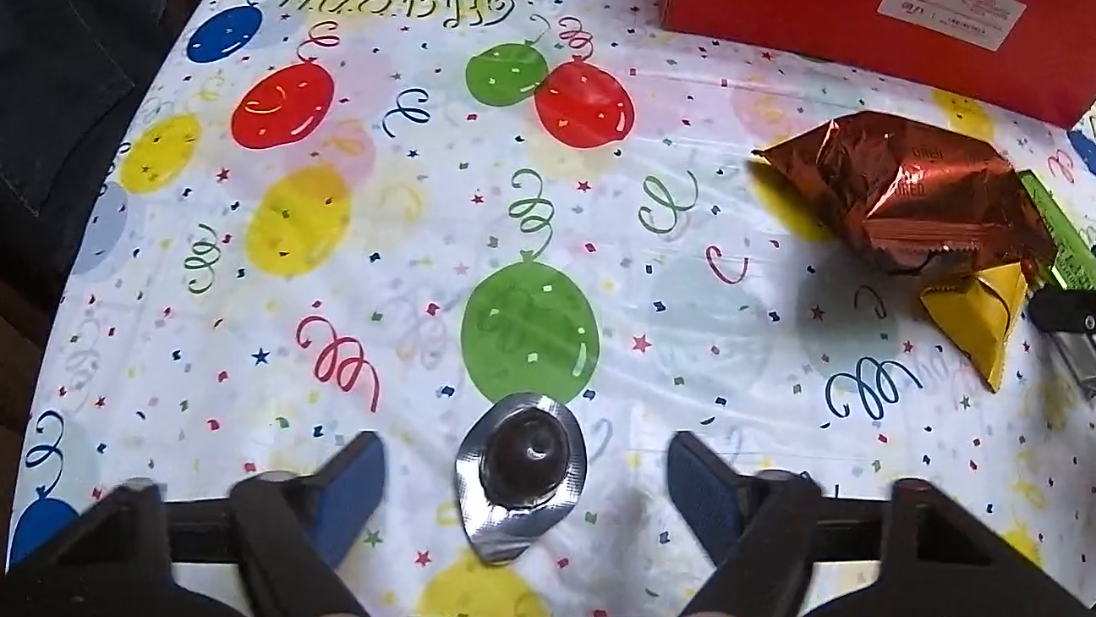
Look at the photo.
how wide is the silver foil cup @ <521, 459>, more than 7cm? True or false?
False.
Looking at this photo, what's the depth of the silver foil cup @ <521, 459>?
17.4cm.
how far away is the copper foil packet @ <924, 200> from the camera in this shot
16.5cm.
